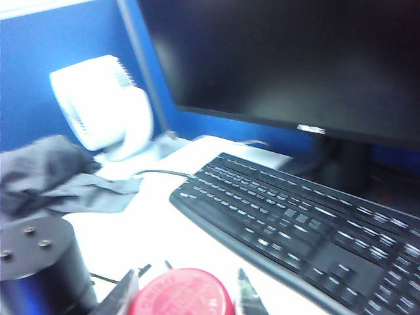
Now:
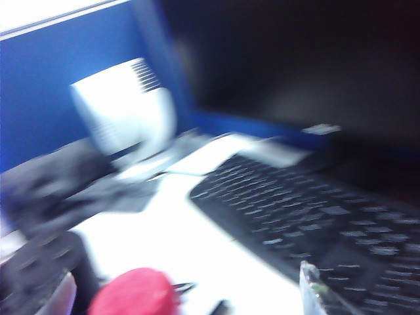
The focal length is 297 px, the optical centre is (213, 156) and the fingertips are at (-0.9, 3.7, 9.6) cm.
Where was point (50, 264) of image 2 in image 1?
[33, 253]
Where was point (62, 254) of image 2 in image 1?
[49, 242]
